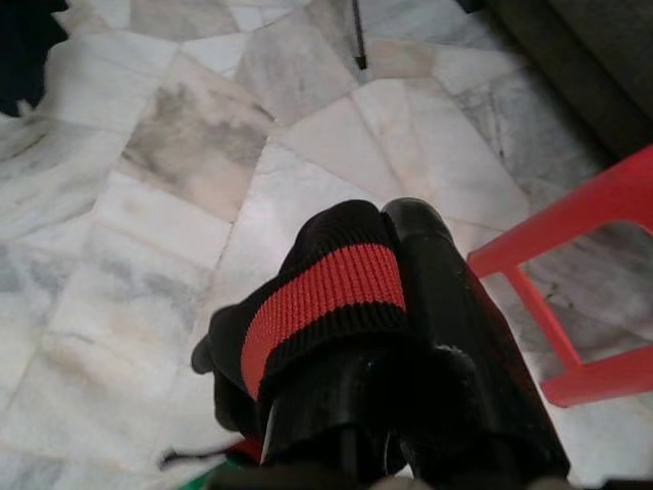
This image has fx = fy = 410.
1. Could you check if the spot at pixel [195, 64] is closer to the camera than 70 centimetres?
No.
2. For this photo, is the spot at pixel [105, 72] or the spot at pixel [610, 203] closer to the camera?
The spot at pixel [610, 203].
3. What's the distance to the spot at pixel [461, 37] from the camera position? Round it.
99 centimetres.
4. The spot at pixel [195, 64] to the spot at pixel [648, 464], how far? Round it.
121 centimetres.
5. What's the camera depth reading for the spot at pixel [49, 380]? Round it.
72 centimetres.
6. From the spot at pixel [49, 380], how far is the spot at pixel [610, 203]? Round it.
93 centimetres.
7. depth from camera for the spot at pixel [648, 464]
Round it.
72 centimetres.
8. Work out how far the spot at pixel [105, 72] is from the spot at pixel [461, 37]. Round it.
85 centimetres.
